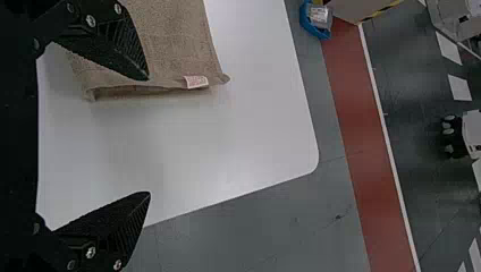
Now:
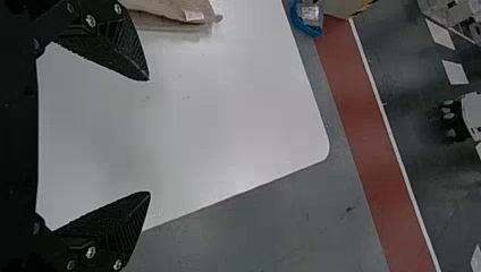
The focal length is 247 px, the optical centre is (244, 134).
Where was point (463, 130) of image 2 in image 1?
[461, 147]
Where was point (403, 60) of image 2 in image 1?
[408, 71]
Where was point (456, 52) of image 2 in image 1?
[462, 68]
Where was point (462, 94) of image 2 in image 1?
[464, 111]
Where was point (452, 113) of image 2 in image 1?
[451, 129]
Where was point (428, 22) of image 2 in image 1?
[438, 34]
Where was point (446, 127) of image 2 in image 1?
[444, 142]
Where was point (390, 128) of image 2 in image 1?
[389, 139]
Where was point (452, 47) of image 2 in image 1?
[458, 61]
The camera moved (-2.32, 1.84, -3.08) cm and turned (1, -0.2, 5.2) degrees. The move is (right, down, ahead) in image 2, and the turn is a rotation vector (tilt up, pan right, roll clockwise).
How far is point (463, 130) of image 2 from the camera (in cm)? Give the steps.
In image 1: (461, 147)
Lens distortion: small
Without the rotation = (461, 147) rotated by (-1, 0.2, -5.2) degrees = (463, 132)
Shift in y = 132 − 130 = 2 px, too small to triangulate
Depth by eye ≈ 375.1 cm
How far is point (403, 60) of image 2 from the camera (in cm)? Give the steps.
In image 1: (408, 71)
Lens distortion: small
Without the rotation = (408, 71) rotated by (-1, 0.2, -5.2) degrees = (402, 61)
Shift in x = 402 − 403 = -1 px, too small to triangulate
Depth by eye ≈ 349.1 cm
